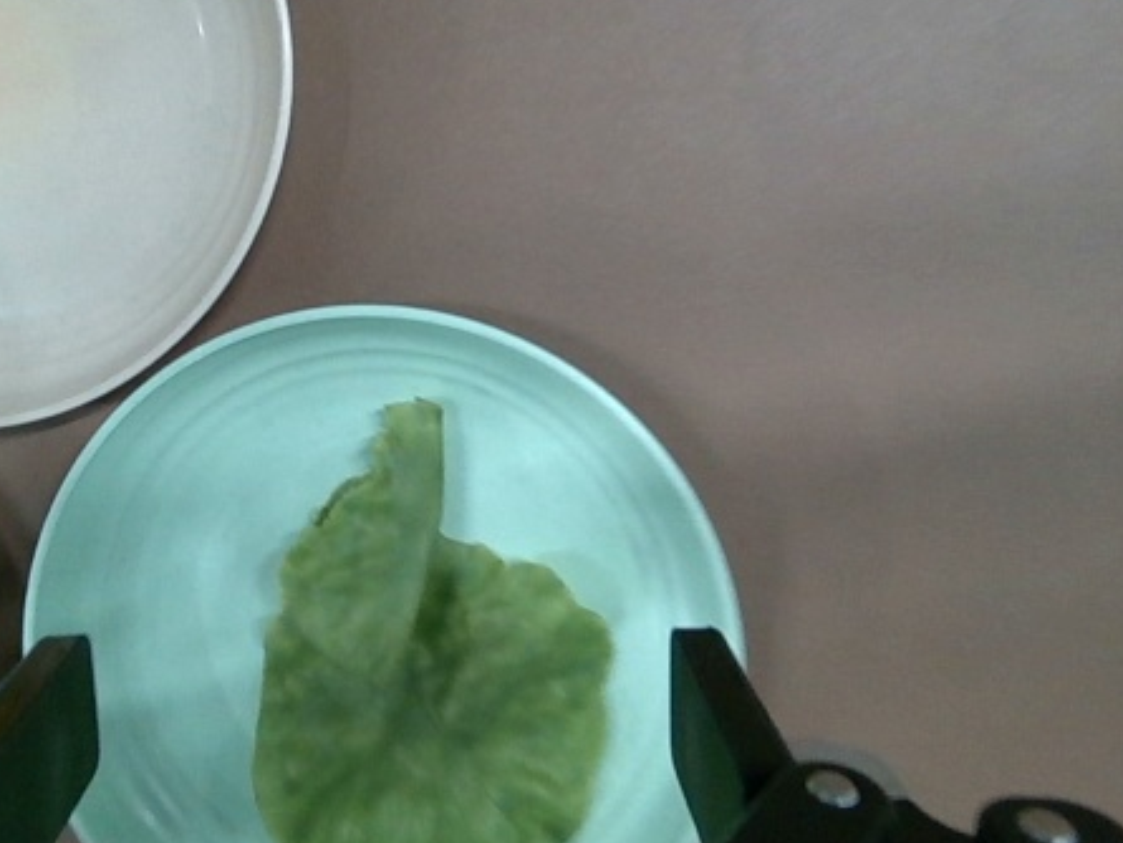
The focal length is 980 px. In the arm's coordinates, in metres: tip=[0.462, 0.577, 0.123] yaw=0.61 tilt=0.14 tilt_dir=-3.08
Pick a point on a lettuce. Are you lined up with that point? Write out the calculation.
Lettuce: pixel (430, 697)
Spot straight below the gripper: (458, 483)
Gap right in the picture ≈ -0.008 m
Gap up in the picture ≈ -0.060 m
Picture right, in the arm's axes = (cos(yaw), sin(yaw)) = (cos(0.61), sin(0.61)) = (0.820, 0.573)
Picture up, in the arm's axes = (-sin(yaw), cos(yaw)) = (-0.573, 0.820)
Move = gap right * picture right + gap up * picture up = -0.008 * (0.820, 0.573) + (-0.060) * (-0.573, 0.820) = (0.028, -0.054) m
Target = tip + move = (0.462, 0.577) + (0.028, -0.054) = (0.490, 0.523) m
Length of the move = sqrt(0.028^2 + (-0.054)^2) = 0.061 m
Lined up (within 0.02 m)? 0.061 >= 0.02, so no
